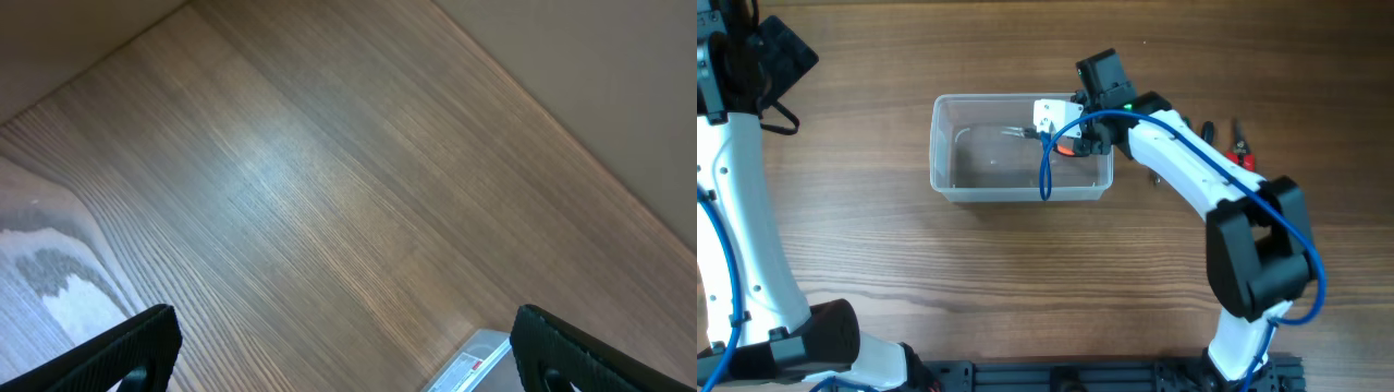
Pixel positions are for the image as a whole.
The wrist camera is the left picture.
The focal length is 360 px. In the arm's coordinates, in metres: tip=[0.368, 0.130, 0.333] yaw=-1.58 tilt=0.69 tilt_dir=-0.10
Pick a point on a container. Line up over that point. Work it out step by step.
Container: pixel (473, 365)
Going straight down, the gripper lands at: (324, 288)
Offset right in the image: about 0.155 m
Offset up in the image: about -0.074 m
Image right, in the arm's axes = (cos(yaw), sin(yaw)) = (cos(-1.58), sin(-1.58)) = (-0.009, -1.000)
Image up, in the arm's axes = (-sin(yaw), cos(yaw)) = (1.000, -0.009)
Move = offset right * image right + offset up * image up = 0.155 * (-0.009, -1.000) + (-0.074) * (1.000, -0.009) = (-0.075, -0.154) m
Goal = tip + move = (0.368, 0.130) + (-0.075, -0.154) = (0.293, -0.024) m
Distance to move = sqrt((-0.075)^2 + (-0.154)^2) = 0.171 m
Lined up before the move (within 0.02 m)? 0.171 >= 0.02, so no
